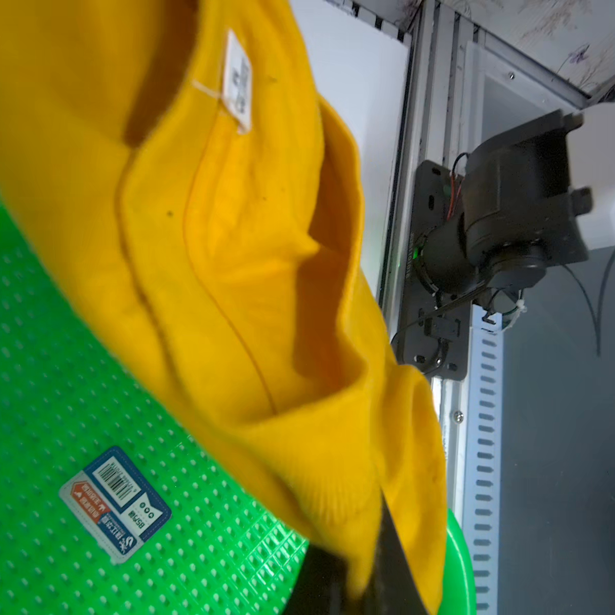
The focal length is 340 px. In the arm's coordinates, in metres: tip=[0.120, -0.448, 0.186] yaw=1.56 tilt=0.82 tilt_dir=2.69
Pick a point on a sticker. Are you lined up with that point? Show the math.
Sticker: at (111, 498)
Going straight down, the gripper lands at: (260, 439)
Error right in the picture ≈ -0.084 m
Error up in the picture ≈ -0.027 m
Picture right, in the arm's axes = (cos(yaw), sin(yaw)) = (cos(1.56), sin(1.56)) = (0.011, 1.000)
Picture up, in the arm's axes = (-sin(yaw), cos(yaw)) = (-1.000, 0.011)
Move = error right × picture right + error up × picture up = -0.084 × (0.011, 1.000) + (-0.027) × (-1.000, 0.011) = (0.026, -0.084) m
Goal = tip + move = (0.120, -0.448) + (0.026, -0.084) = (0.146, -0.532) m
Length of the move = √(0.026² + (-0.084)²) = 0.088 m
Lined up (within 0.02 m)? 0.088 ≥ 0.02, so no
